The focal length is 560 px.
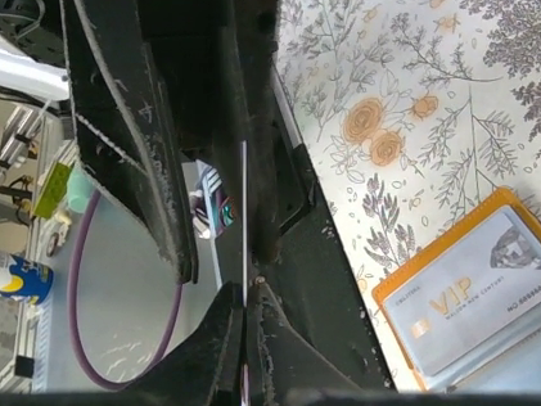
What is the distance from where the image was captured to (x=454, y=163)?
360mm

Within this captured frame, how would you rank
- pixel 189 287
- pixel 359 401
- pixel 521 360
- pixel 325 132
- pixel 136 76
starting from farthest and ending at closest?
pixel 189 287 > pixel 325 132 > pixel 521 360 > pixel 136 76 > pixel 359 401

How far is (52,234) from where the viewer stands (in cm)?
86.9

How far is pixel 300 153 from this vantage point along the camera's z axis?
1.584 ft

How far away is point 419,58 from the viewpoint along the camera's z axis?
16.51 inches

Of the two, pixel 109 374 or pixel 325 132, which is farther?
pixel 109 374

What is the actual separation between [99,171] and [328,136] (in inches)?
11.11

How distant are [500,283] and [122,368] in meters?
0.401

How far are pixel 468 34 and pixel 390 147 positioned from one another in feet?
0.307

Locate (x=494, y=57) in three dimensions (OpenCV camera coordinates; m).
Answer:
(0.145, -0.095, 0.369)

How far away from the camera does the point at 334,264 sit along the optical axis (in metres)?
0.402

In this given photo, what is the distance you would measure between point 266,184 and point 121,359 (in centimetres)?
45.6

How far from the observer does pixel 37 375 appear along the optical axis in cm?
71.2

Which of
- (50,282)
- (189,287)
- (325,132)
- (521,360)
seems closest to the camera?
(521,360)

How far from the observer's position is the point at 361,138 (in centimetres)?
43.3

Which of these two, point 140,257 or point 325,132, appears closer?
point 325,132

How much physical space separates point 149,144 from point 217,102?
0.042 meters

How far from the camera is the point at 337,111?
0.467m

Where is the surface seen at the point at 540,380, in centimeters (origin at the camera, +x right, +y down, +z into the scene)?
(12.8, 8.5, 26.4)

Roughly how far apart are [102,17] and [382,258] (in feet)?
0.855

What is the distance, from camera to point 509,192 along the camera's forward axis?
1.034 ft

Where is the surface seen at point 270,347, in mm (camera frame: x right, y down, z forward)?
(0, 25, 94)

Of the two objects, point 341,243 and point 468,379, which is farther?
point 341,243
